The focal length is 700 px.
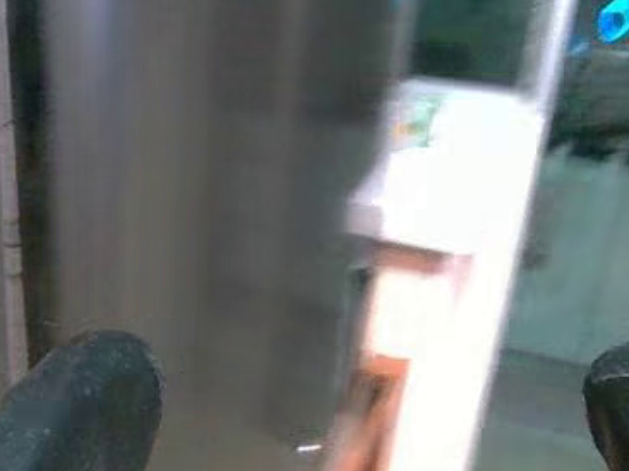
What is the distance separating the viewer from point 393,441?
74.6cm

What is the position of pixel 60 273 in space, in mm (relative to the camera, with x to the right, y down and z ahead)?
(-74, 11, 203)

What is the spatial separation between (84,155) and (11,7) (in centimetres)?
4.2

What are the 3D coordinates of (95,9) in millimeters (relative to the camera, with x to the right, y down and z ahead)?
(-58, -59, 190)

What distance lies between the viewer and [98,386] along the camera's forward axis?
0.078m

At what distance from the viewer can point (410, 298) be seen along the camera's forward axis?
0.724m

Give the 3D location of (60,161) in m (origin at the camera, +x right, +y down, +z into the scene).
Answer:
(-0.070, -0.020, 0.196)

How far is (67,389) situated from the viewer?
75 millimetres

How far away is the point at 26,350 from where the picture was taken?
20.5 cm

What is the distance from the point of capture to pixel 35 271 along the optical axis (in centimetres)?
19.9

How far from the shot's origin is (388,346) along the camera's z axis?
2.430 feet

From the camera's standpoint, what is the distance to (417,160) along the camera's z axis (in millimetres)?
941

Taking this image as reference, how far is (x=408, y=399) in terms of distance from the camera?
746mm

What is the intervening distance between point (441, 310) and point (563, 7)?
0.718m
